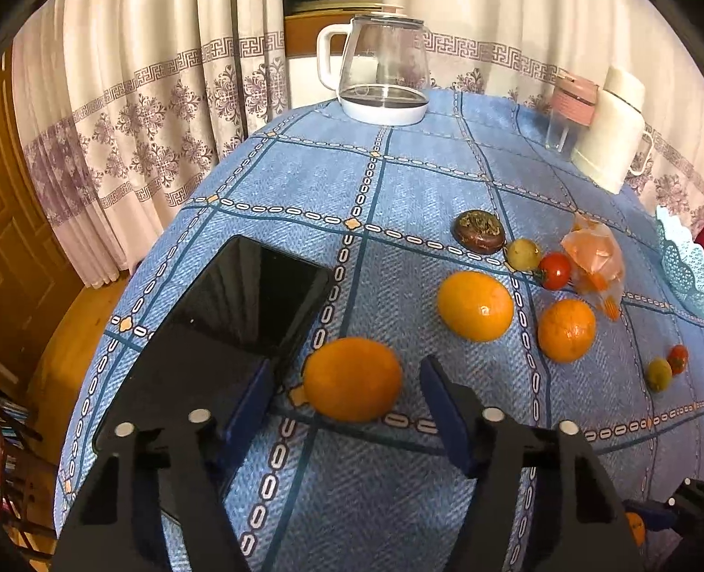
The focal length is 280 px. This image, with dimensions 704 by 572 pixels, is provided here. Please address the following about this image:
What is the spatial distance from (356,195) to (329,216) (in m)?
0.036

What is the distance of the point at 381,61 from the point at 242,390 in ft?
1.883

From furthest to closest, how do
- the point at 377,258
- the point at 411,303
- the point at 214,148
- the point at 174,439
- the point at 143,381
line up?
the point at 214,148
the point at 377,258
the point at 411,303
the point at 143,381
the point at 174,439

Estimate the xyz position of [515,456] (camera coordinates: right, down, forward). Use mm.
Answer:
(43, 44, 53)

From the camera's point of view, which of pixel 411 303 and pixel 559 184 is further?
pixel 559 184

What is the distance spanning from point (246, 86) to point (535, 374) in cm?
68.7

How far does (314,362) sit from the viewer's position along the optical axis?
0.109 meters

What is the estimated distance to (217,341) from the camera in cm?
12.7

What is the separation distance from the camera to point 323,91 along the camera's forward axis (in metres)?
0.564

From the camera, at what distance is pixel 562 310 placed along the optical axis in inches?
4.95

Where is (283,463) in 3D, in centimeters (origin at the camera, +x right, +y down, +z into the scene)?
(-3.0, 7.9, 10.2)

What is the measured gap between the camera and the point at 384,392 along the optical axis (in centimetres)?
10.4

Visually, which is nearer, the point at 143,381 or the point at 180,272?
the point at 143,381

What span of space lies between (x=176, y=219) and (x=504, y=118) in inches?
22.97

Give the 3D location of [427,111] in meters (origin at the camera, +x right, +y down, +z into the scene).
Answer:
(0.143, -0.327, 0.433)

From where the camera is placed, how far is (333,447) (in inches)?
4.27

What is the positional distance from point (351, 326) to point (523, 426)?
102 mm

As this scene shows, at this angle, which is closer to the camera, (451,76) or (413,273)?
(413,273)

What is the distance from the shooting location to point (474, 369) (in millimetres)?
134

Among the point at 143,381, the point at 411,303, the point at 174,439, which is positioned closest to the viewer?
the point at 174,439

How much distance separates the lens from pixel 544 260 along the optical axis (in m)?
0.168

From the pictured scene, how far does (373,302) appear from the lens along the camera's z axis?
160 mm

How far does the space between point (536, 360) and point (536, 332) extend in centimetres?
2.3
